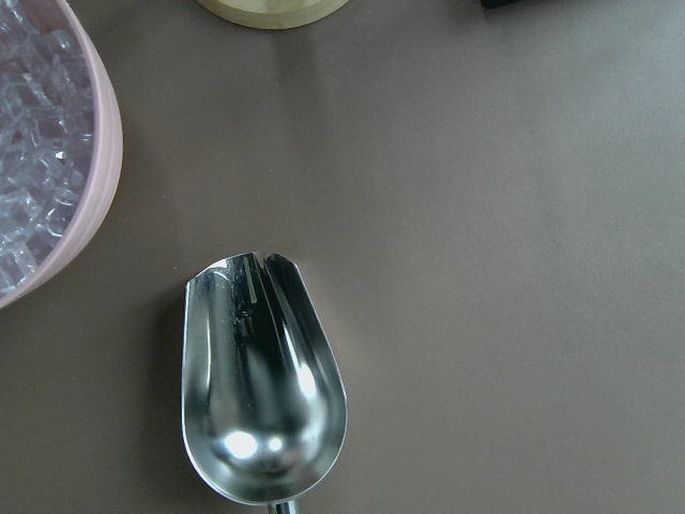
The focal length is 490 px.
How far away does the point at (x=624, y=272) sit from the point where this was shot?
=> 330 mm
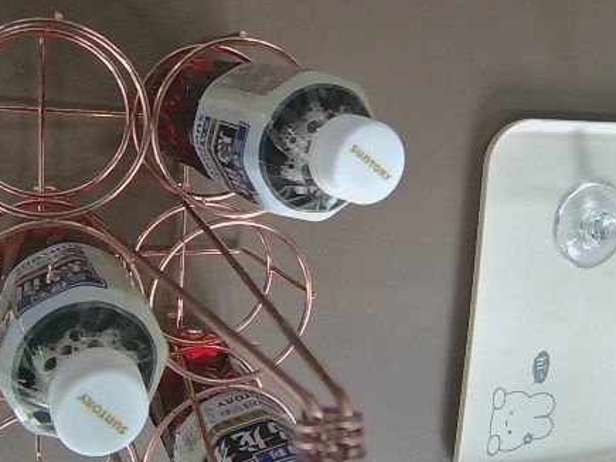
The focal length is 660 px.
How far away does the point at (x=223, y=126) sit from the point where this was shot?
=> 291 mm
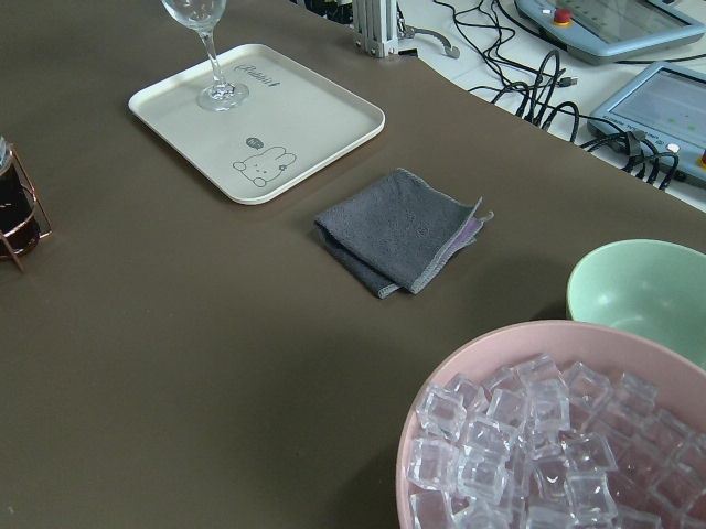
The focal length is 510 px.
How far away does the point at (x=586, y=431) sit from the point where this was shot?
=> 321 mm
